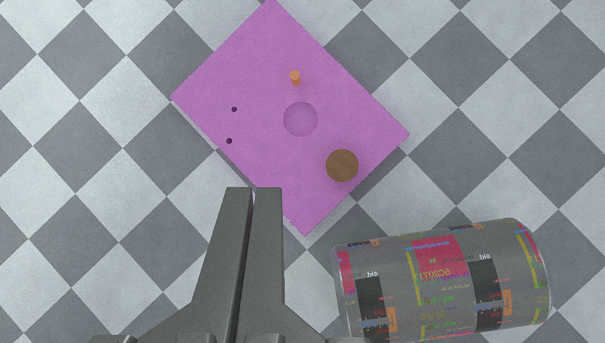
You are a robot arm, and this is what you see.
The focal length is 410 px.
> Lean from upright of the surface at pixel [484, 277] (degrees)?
76
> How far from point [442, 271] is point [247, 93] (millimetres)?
176
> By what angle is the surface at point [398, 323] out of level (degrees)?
20
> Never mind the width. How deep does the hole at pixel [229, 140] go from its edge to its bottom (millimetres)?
8
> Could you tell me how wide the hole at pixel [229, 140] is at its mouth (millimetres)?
4
